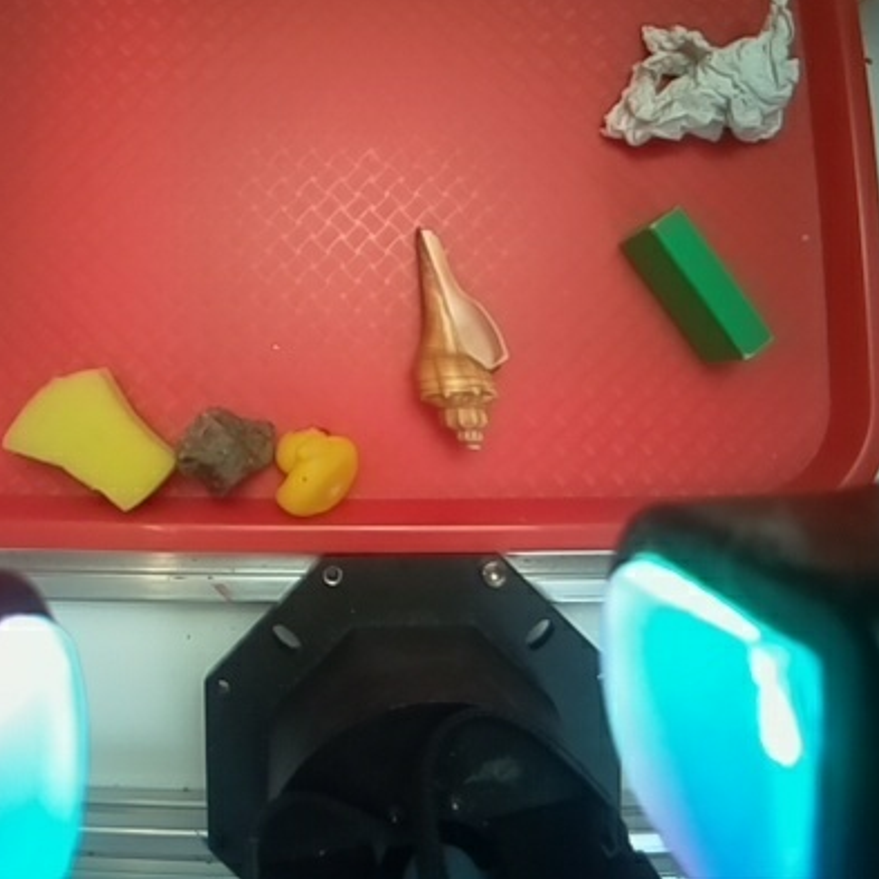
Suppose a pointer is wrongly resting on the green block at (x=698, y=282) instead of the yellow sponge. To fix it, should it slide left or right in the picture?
left

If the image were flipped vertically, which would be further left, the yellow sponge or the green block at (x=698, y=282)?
the yellow sponge

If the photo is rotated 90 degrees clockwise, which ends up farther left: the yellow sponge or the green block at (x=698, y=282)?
the yellow sponge

